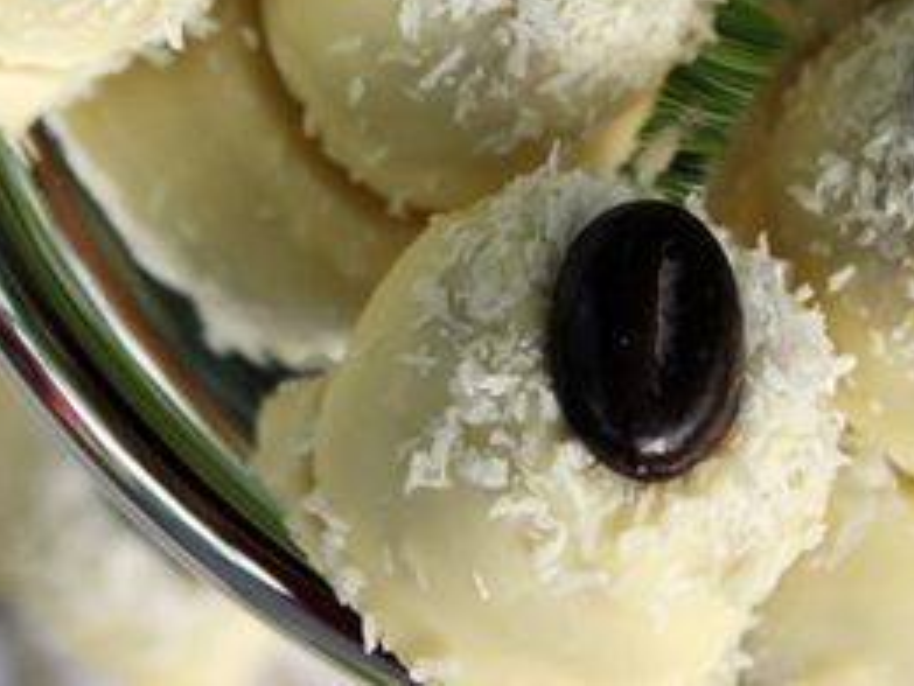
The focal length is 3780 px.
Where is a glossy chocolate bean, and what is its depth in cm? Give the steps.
Location: (646, 341)
Opposite edges: (642, 204), (653, 477)
Size in the image = sqrt((653 - 642)^2 + (477 - 204)^2) = 273 px
Real size: about 1.7 cm
Depth = focal length * real size / size in the image = 3780 * 1.7 / 273 = 23.5 cm
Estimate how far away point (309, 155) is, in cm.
27.7
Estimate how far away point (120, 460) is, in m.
0.279
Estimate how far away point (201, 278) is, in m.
0.277
